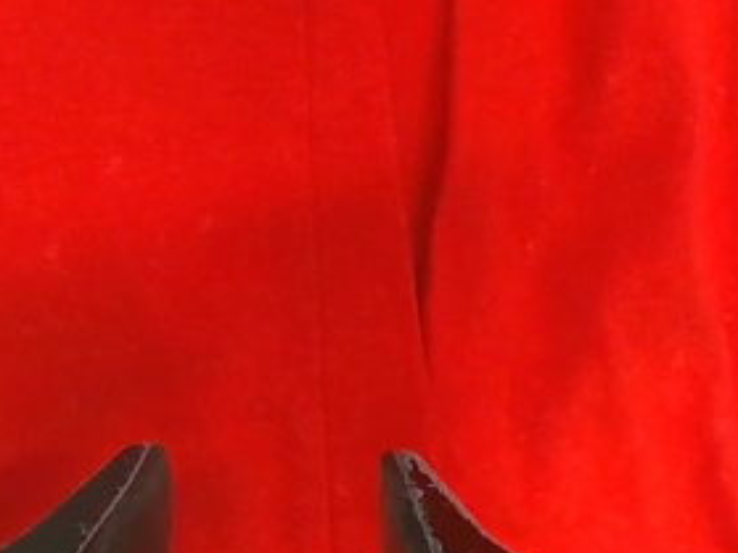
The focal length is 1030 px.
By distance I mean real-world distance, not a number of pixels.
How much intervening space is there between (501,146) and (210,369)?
0.081 meters

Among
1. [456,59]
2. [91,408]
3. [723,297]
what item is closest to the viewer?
[91,408]

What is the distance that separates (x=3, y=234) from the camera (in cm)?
18.4

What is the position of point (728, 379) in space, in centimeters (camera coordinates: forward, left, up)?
(26.4, -9.1, -2.6)

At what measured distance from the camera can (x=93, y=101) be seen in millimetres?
190

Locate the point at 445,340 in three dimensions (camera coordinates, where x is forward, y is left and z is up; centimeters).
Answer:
(22.6, -1.7, -1.4)

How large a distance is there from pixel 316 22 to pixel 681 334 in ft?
0.389

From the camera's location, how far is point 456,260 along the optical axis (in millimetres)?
227

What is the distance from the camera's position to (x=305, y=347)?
212 millimetres

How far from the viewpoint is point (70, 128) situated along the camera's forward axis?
0.618 feet

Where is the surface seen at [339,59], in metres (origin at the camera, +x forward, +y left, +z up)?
(0.212, 0.006, 0.044)

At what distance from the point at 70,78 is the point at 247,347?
0.062 m

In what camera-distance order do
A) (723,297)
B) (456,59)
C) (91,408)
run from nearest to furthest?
1. (91,408)
2. (456,59)
3. (723,297)

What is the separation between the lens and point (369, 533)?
220 mm

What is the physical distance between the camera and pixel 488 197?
9.03 inches

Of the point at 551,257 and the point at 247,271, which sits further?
the point at 551,257

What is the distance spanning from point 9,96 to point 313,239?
2.56 inches

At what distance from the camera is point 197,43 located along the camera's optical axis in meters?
0.198

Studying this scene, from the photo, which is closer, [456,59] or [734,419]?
[456,59]

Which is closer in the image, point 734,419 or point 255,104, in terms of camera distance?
point 255,104

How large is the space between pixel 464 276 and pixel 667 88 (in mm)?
70

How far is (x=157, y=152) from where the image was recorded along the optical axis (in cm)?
19.6

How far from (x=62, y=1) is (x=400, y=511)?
120mm
